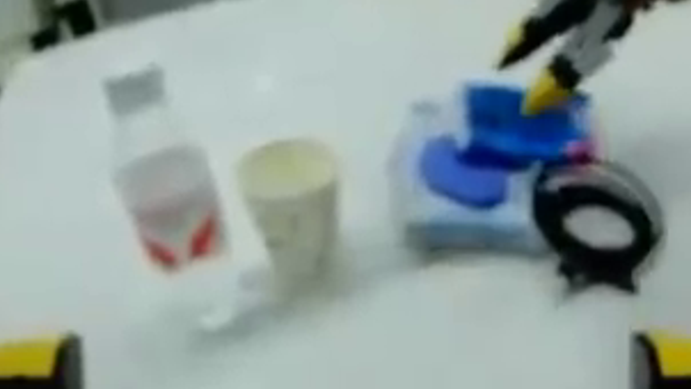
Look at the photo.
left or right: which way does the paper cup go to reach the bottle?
left
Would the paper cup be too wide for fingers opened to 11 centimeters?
no
